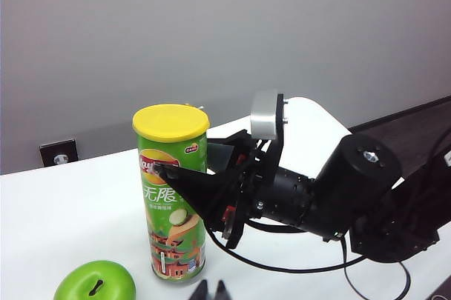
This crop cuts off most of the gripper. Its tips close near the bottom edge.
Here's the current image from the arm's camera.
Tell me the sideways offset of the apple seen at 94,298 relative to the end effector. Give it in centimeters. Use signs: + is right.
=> -13.9
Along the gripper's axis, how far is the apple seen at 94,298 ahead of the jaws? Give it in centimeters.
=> 15.9
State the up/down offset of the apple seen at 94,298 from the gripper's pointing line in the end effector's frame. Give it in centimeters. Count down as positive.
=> +20.2
